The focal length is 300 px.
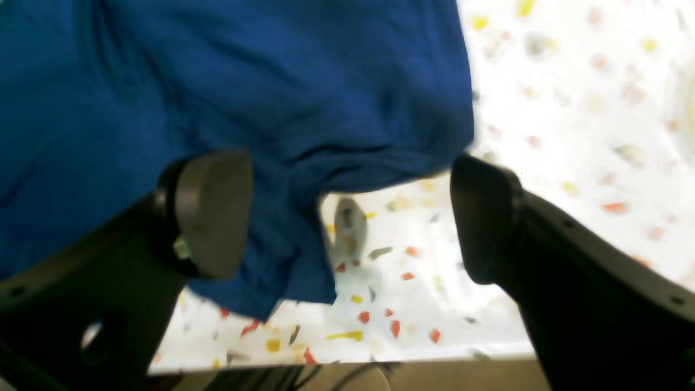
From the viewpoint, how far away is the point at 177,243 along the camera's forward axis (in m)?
0.070

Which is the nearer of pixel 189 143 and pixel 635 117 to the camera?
pixel 635 117

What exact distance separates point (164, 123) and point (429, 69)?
0.216 m

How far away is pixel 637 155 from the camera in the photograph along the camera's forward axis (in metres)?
0.168

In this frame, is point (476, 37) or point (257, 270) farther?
point (257, 270)

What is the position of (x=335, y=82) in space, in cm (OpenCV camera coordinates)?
(-0.9, -7.9, 20.8)

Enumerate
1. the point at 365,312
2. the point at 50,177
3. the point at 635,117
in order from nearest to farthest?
the point at 635,117
the point at 365,312
the point at 50,177

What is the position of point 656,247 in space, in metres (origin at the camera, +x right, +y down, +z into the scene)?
(0.179, 0.030, 0.170)

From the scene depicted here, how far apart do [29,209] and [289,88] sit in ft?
1.056

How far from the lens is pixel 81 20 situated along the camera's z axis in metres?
0.254

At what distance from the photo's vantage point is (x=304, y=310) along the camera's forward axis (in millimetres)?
237

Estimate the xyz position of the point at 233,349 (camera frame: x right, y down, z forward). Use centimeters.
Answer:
(-10.1, 13.4, 25.9)

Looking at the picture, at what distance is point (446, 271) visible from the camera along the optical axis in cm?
20.4

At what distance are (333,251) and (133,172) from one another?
0.196 m

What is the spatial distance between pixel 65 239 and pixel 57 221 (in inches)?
0.79

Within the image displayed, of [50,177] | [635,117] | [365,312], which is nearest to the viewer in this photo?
[635,117]

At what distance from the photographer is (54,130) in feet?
0.925

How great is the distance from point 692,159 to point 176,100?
1.140ft

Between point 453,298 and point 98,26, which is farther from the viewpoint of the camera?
point 98,26

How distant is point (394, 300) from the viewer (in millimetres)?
216

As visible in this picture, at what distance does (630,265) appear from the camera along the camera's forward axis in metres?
0.052

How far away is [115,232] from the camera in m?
0.061

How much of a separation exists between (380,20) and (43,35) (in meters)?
0.309
